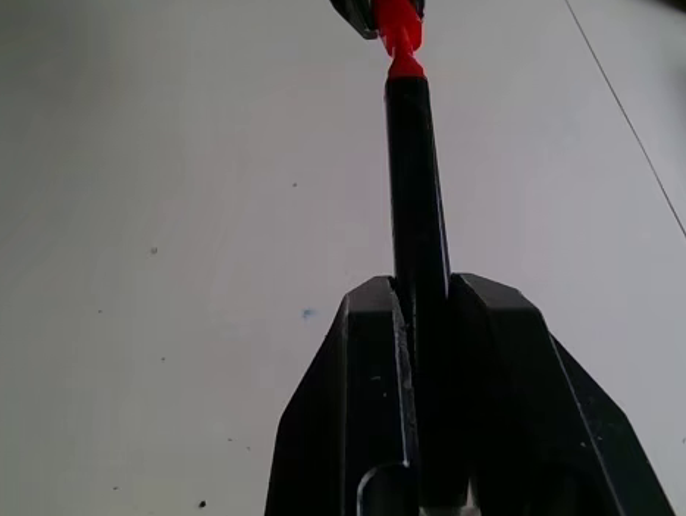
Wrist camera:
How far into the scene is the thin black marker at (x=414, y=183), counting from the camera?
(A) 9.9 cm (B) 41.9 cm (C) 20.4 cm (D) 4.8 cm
(A) 9.9 cm
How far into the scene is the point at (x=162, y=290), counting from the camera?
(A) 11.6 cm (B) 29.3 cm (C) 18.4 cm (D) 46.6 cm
(C) 18.4 cm
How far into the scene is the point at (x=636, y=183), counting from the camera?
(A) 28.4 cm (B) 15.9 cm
(A) 28.4 cm
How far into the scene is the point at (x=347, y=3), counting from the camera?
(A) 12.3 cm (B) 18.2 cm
(A) 12.3 cm
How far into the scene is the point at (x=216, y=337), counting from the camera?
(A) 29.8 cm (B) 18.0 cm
(B) 18.0 cm
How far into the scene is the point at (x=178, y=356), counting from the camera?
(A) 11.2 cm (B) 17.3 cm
(B) 17.3 cm
